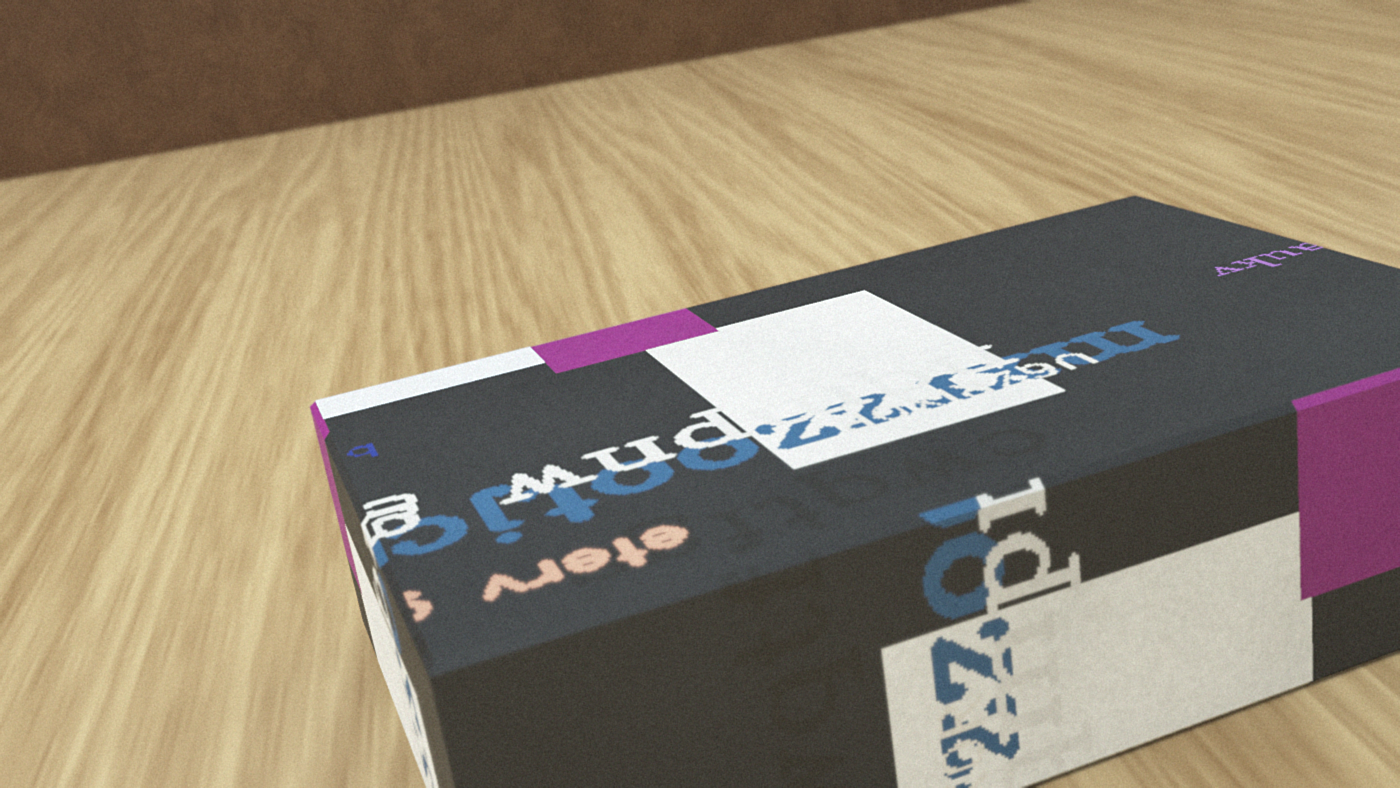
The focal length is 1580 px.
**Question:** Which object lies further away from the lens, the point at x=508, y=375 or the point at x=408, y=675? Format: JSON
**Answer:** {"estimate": "point at x=508, y=375"}

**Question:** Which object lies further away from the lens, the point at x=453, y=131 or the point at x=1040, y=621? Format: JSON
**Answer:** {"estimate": "point at x=453, y=131"}

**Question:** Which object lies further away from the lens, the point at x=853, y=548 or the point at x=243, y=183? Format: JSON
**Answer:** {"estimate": "point at x=243, y=183"}

